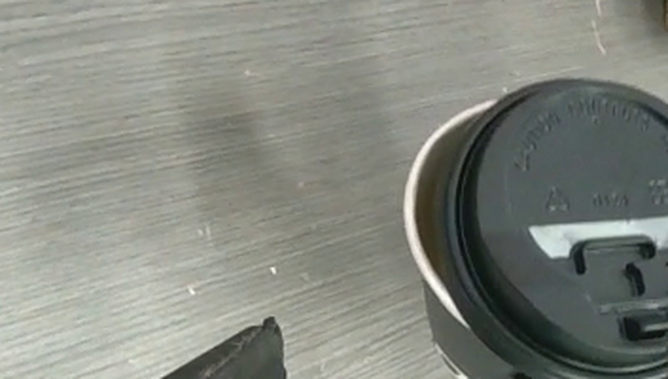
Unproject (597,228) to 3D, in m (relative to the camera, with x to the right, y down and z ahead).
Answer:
(0.068, 0.010, 0.204)

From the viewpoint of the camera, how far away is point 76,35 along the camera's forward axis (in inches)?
11.64

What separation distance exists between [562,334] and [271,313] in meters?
0.17

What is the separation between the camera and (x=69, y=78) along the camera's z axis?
29.5 cm

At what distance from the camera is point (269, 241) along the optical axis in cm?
33.8

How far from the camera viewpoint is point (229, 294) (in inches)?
13.00

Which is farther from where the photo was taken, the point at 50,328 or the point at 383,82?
the point at 383,82

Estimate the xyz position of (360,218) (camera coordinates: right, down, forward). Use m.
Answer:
(0.013, 0.013, 0.360)

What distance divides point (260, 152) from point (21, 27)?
0.09m

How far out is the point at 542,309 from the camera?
0.640ft

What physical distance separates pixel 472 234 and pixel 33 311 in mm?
163

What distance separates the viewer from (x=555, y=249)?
0.660ft

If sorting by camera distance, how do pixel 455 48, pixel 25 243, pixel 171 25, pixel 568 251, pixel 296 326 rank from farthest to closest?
pixel 455 48, pixel 296 326, pixel 171 25, pixel 25 243, pixel 568 251

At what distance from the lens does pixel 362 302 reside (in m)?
0.36

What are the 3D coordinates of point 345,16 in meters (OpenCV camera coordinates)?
(0.006, -0.072, 0.351)

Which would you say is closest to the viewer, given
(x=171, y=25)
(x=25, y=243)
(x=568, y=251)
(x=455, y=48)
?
(x=568, y=251)

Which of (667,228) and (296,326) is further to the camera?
(296,326)

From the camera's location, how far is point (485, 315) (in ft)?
0.67

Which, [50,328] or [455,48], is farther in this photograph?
[455,48]

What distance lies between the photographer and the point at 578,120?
213 mm

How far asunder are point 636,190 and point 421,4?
0.19 metres

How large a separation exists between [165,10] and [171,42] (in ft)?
0.04

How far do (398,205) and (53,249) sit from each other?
0.473 feet
